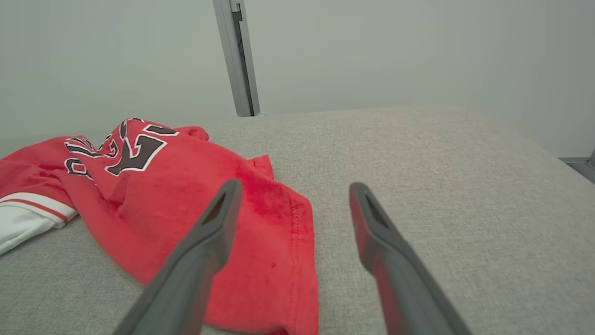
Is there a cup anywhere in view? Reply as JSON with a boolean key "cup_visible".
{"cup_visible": false}
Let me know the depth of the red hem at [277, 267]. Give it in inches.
Roughly 7.0 in
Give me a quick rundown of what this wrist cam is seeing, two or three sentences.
A red garment with black and white lettering lies loosely spread on a speckled grey-beige surface, on the left side of the view. Two dark gripper fingers reach in from the bottom edge, held apart. Behind the surface is a plain pale wall or panel with a grey vertical strip.
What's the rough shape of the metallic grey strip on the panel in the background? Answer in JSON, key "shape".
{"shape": "long narrow straight bar"}
